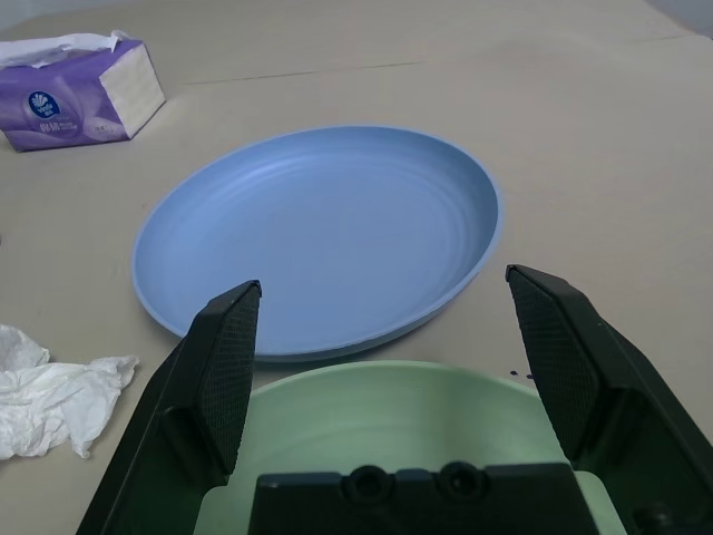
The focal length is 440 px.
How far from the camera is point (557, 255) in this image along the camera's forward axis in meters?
0.226

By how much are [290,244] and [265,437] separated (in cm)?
11.4

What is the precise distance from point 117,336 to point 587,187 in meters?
0.279

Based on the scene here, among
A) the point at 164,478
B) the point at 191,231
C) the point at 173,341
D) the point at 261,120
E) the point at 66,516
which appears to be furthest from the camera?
the point at 261,120

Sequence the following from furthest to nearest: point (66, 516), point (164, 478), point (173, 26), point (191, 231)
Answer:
1. point (173, 26)
2. point (191, 231)
3. point (66, 516)
4. point (164, 478)

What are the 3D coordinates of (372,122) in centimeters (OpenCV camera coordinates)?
(1.7, -12.4, 37.4)

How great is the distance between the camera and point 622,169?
0.910ft

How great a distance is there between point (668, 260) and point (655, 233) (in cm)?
2.2

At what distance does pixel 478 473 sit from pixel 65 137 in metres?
0.473

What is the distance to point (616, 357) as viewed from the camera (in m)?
0.081

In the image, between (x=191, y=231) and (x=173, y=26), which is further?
(x=173, y=26)

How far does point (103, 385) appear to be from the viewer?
0.197m

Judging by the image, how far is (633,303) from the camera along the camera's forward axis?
197 mm

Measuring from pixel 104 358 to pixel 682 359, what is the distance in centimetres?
25.2

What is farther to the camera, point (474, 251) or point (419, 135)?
point (419, 135)

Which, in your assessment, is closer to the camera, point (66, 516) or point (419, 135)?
point (66, 516)

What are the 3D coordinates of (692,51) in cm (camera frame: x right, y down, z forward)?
(32.0, -20.4, 41.1)

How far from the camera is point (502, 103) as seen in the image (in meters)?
0.372

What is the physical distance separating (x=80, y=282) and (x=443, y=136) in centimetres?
26.8

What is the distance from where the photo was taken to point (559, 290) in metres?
0.102

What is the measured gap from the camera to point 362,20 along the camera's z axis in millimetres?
654

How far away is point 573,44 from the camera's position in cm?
46.3

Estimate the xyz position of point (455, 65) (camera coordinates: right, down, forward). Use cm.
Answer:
(10.7, -21.1, 45.5)
